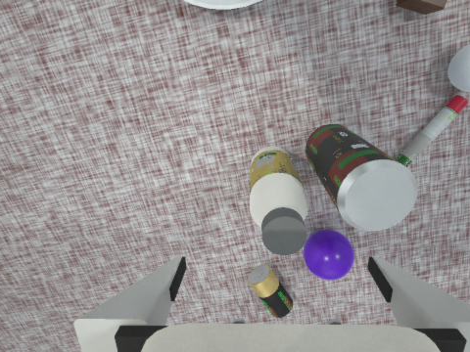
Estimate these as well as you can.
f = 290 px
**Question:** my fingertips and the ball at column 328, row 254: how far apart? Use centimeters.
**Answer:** 16 cm

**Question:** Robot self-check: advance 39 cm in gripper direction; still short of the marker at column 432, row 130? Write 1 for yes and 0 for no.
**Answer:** 0

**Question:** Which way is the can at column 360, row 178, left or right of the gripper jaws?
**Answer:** Right

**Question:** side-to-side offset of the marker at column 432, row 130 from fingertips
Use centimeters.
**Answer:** Right: 17 cm

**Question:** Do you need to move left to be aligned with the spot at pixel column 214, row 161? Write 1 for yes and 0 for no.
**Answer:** 1

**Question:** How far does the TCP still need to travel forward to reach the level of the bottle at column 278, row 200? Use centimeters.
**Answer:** 5 cm

